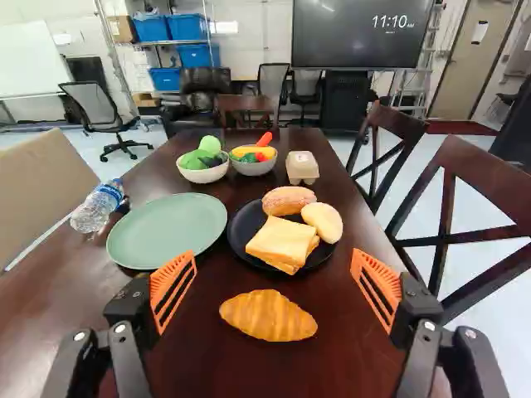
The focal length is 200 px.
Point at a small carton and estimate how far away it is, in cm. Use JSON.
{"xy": [302, 167], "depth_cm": 59.7}
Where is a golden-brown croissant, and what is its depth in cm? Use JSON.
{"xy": [267, 317], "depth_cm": 26.9}
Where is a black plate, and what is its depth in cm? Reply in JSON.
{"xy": [313, 258], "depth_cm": 38.7}
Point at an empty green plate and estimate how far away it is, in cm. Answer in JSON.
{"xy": [166, 230], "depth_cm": 45.0}
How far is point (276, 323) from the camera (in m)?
0.27
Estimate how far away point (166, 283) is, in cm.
13.4
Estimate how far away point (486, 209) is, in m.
1.67
